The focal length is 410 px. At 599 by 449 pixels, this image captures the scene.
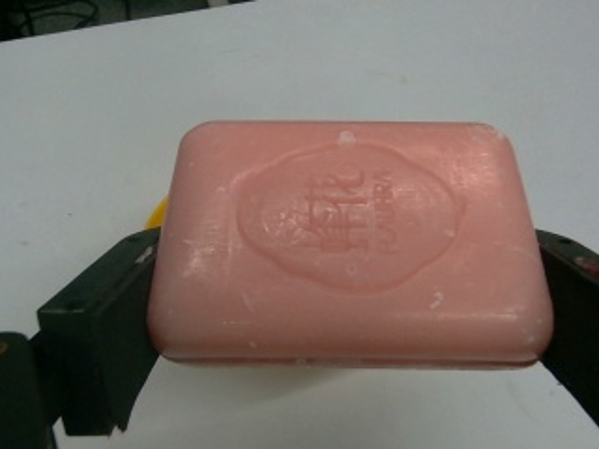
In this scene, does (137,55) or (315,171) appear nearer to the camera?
(315,171)

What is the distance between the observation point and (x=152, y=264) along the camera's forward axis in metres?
0.078

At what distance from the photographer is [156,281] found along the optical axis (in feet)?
0.251

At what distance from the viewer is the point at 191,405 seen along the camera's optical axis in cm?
18.4

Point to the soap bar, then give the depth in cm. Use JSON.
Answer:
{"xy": [347, 242], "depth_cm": 7.7}

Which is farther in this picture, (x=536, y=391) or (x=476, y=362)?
(x=536, y=391)

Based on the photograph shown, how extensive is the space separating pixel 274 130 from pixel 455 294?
0.049 meters

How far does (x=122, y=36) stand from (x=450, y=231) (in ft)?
1.035

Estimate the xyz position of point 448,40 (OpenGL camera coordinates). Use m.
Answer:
(0.119, 0.147, -0.321)

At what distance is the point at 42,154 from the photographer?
25.0 cm

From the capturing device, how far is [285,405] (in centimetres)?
18.6

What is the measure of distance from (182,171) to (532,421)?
0.641 feet

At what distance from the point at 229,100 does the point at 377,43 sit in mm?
127

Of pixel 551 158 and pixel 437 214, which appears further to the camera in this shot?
pixel 551 158

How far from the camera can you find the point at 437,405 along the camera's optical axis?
0.188 m

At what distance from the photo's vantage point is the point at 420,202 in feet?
0.263

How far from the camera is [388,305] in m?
0.072

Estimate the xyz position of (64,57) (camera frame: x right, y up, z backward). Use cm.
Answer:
(-16.9, 12.1, -29.3)
